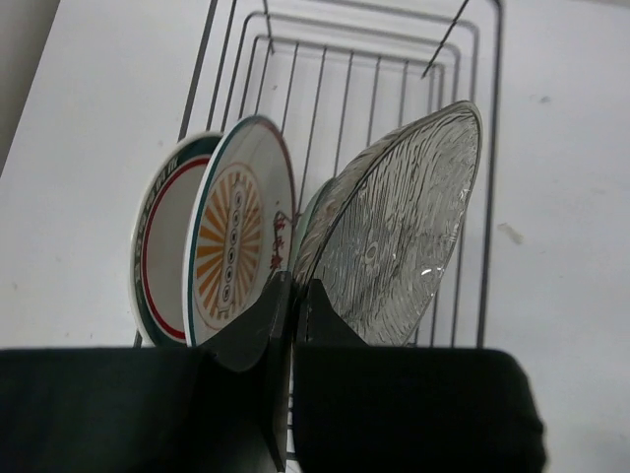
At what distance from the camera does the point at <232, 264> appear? 290 millimeters
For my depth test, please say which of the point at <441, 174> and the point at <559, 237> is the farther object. The point at <559, 237>
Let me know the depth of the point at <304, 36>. 443 millimeters
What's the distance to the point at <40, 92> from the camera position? 417 millimeters
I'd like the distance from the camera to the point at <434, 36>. 451 millimeters
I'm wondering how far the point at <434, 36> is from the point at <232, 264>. 365 millimeters
